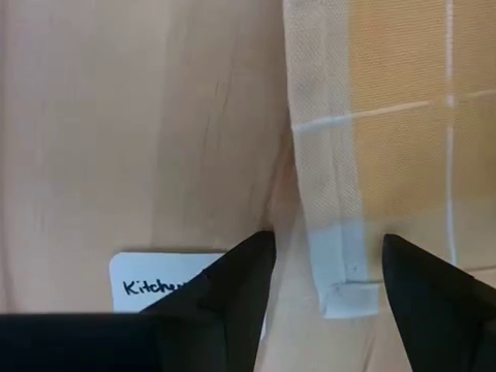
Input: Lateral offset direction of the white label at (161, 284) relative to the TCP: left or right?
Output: left
